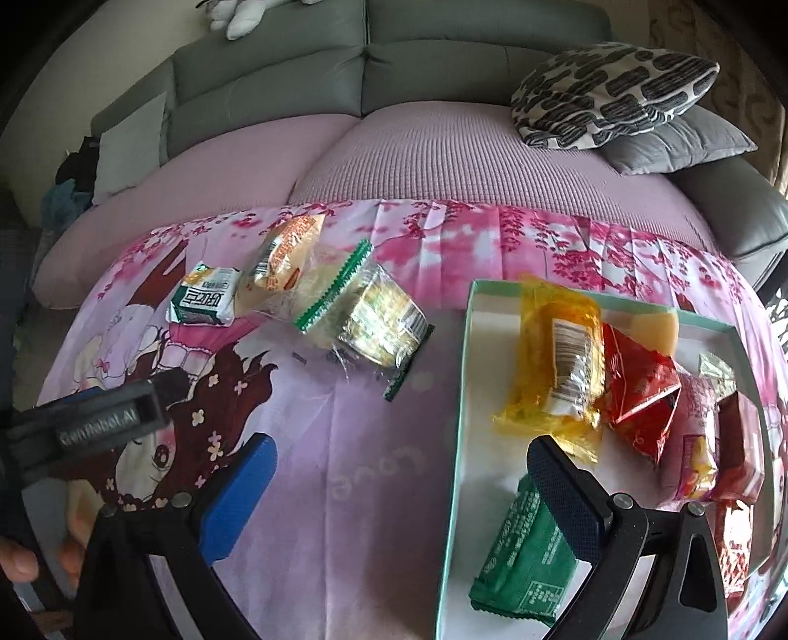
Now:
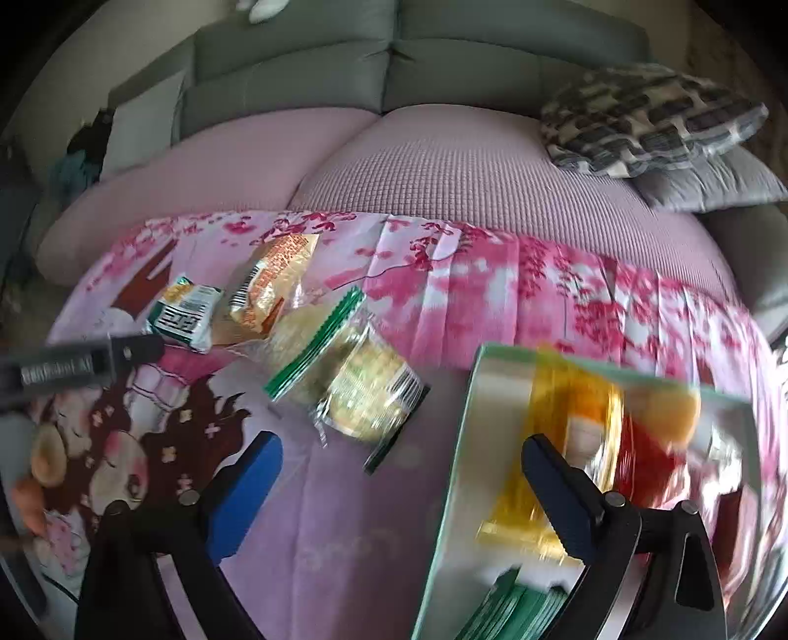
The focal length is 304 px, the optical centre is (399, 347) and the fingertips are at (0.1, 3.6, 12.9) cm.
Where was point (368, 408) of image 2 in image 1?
[384, 335]
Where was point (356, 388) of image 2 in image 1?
[373, 317]
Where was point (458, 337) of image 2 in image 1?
[453, 285]
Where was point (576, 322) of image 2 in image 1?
[556, 268]
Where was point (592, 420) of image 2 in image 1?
[574, 322]
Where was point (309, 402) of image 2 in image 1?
[333, 336]
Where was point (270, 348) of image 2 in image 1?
[295, 296]
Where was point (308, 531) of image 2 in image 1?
[337, 461]
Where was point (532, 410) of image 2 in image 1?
[523, 333]
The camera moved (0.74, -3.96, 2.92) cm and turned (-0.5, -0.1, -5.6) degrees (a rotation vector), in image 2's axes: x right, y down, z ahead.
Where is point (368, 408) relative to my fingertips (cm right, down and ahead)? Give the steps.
Same point in image 1: (384, 335)
Lens distortion: small
With the camera's turn undone = (384, 335) rotated by (0.5, 0.1, 5.6) degrees = (386, 331)
Shift in y = 331 - 408 = -77 px
Pixels from centre = 331 - 347 = -16 px
Depth = (focal length · move down - pixels from centre · move ahead) / shift = (304 · (-3.96) - (-16) · 2.92) / (-77) = (-1203.84 - (-46.72)) / (-77) = -1157.12 / (-77) = 15.0 cm
Right of the camera = (x - centre x) · depth / focal length = (368 - 399) · 15.0 / 304 = -1.5 cm
Down from the camera = (y - centre y) · depth / focal length = (408 - 347) · 15.0 / 304 = 3.0 cm
From the fingertips = (right, down, depth) - fingertips = (-1.5, 3.0, 15.0) - (0.1, 3.6, 12.9) = (-1.6, -0.6, 2.1) cm
Would closing now pinch that exact spot? no
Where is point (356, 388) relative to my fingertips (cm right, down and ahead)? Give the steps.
Same point in image 1: (373, 317)
Lens distortion: small
With the camera's turn undone = (373, 317) rotated by (0.5, 0.1, 5.6) degrees = (377, 312)
Shift in y = 312 - 388 = -76 px
Pixels from centre = 312 - 347 = -35 px
Depth = (focal length · move down - pixels from centre · move ahead) / shift = (304 · (-3.96) - (-35) · 2.92) / (-76) = (-1203.84 - (-102.2)) / (-76) = -1101.64 / (-76) = 14.5 cm
Right of the camera = (x - centre x) · depth / focal length = (356 - 399) · 14.5 / 304 = -2.1 cm
Down from the camera = (y - centre y) · depth / focal length = (388 - 347) · 14.5 / 304 = 2.0 cm
From the fingertips = (right, down, depth) - fingertips = (-2.1, 2.0, 14.5) - (0.1, 3.6, 12.9) = (-2.2, -1.6, 1.6) cm
Would closing now pinch that exact spot? no
